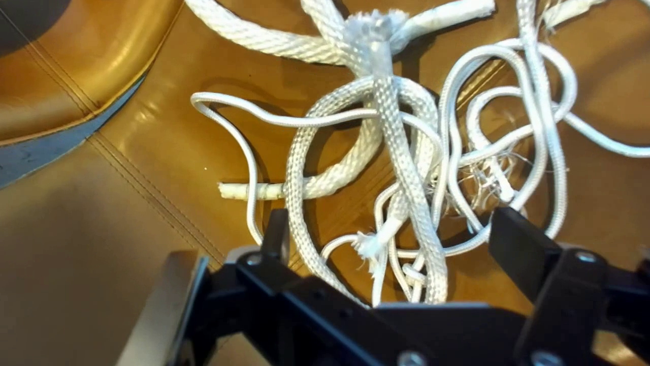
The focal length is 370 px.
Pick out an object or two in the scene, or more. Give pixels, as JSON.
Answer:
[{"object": "thick rope", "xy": [372, 42]}]

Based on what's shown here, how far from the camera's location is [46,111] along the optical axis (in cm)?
30.5

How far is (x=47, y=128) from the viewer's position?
1.004 ft

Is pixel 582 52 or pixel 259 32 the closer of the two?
pixel 582 52

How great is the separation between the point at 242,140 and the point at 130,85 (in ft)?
0.382

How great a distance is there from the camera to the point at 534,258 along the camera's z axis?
125mm

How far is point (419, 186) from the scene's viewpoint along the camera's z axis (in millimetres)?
273

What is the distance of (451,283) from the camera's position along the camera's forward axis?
292mm

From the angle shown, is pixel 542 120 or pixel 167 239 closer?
pixel 542 120

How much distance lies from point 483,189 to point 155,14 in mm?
303

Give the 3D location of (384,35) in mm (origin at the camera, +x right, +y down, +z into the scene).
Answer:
(42, -102, 257)

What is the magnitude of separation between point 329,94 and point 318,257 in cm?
13.7

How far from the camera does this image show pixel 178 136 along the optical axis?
333mm

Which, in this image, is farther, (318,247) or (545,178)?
(318,247)

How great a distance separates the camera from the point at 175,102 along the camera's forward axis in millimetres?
330

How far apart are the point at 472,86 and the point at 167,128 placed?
25.6cm

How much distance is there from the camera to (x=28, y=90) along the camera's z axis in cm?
30.7

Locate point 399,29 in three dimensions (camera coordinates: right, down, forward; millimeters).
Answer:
(52, -106, 258)
